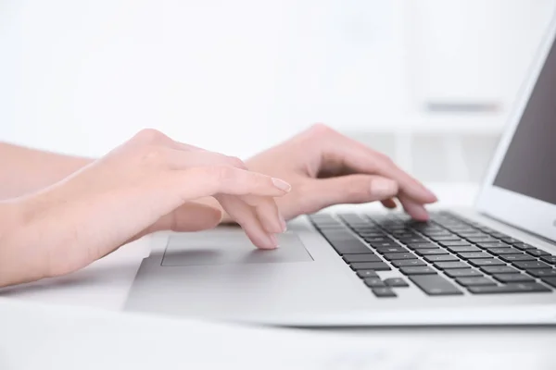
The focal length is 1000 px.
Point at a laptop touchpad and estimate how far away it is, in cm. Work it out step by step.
Location: (229, 250)
Opposite edges: (166, 248), (307, 252)
Apparent size = √((307 - 166)² + (252 - 248)²) = 141 px
Physical size ≈ 7.0 cm
Distance = focal length × physical size / apparent size = 1000 × 7.0 / 141 = 49.6 cm
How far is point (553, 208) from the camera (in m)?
0.53
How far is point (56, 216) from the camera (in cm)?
42.9
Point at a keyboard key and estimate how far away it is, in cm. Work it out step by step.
Location: (510, 289)
Opposite edges: (469, 289), (549, 289)
Apparent size = 549 - 469 = 80 px
Physical size ≈ 3.2 cm
Distance = focal length × physical size / apparent size = 1000 × 3.2 / 80 = 40.0 cm
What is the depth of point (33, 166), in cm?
56.5
